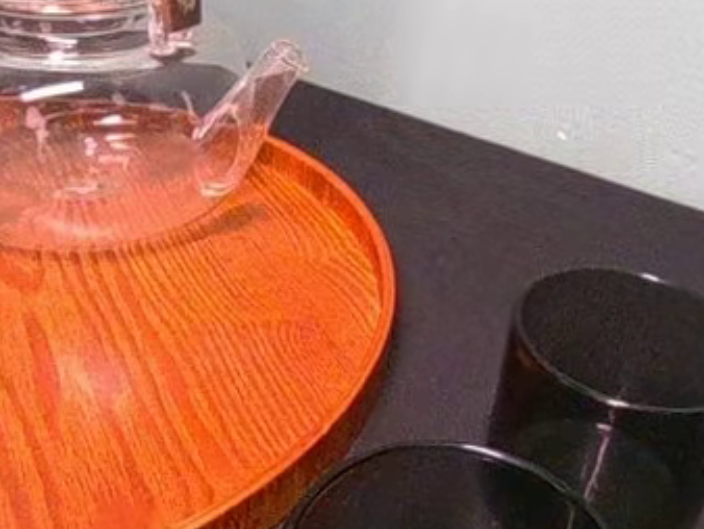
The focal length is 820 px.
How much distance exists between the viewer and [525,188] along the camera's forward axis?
42.7 cm

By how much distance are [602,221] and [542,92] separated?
9.9cm

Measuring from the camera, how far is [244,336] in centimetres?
29.7

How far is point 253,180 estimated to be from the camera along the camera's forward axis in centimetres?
40.6

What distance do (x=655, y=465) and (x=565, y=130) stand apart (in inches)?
11.74

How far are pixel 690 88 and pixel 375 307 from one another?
21.3 cm

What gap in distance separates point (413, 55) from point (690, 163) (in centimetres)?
17.6

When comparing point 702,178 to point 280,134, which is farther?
point 280,134

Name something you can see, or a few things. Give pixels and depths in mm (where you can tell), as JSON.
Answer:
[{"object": "round orange-brown wooden tray", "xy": [44, 423], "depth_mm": 253}, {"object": "clear glass teapot", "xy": [65, 111]}]

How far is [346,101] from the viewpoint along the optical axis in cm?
52.9

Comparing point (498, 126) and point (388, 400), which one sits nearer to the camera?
point (388, 400)

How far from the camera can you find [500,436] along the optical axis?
22.6cm

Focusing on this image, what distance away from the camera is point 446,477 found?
0.18 meters

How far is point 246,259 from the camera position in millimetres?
344

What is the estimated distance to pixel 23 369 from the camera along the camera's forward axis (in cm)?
27.5

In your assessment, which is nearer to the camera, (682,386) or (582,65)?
(682,386)

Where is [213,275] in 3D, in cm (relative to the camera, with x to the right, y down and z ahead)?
(-5.5, 0.5, 33.2)

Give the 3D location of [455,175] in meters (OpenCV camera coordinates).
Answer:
(0.055, -0.046, 0.436)
